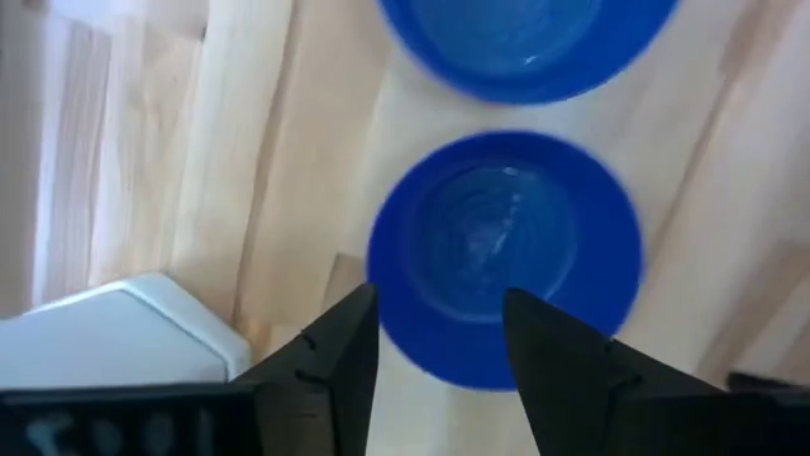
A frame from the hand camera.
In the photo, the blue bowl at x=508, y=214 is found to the right of the gripper.
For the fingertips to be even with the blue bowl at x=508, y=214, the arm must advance 104 mm.
